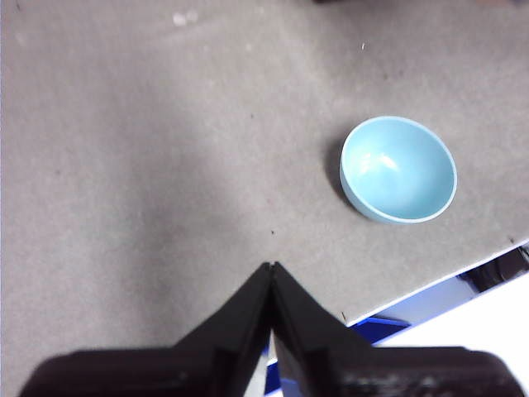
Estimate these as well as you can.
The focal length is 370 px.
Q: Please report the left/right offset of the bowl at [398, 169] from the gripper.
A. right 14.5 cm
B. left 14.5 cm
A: A
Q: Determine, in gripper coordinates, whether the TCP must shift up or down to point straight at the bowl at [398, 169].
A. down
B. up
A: A
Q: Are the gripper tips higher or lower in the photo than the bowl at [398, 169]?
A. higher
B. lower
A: B
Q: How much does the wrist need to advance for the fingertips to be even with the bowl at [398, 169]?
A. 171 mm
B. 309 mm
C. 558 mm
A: B
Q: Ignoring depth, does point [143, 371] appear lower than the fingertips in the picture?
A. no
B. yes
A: B
